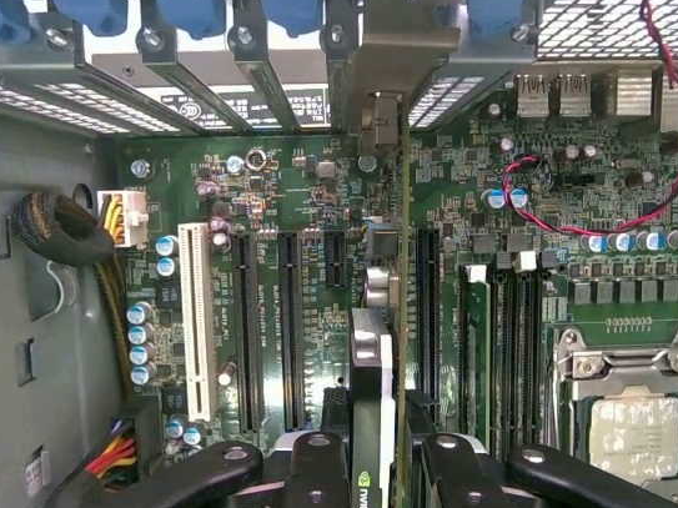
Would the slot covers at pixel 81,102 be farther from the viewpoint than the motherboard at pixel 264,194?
no
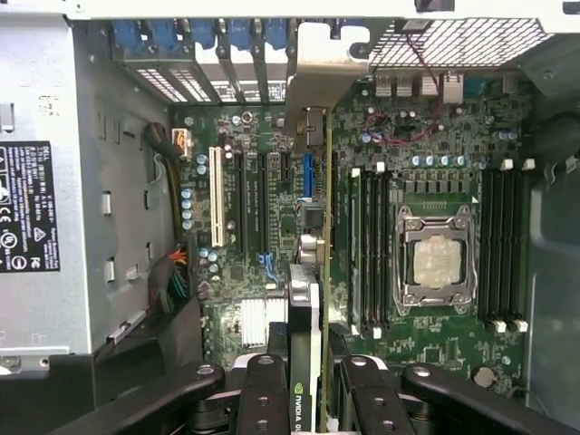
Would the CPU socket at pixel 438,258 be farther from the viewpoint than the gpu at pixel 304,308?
yes
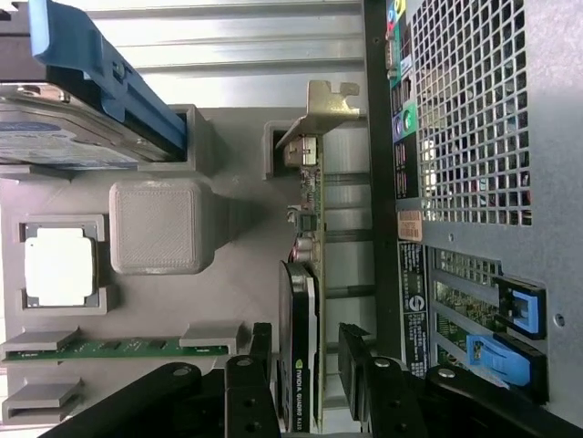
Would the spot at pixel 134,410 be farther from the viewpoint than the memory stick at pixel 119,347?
no
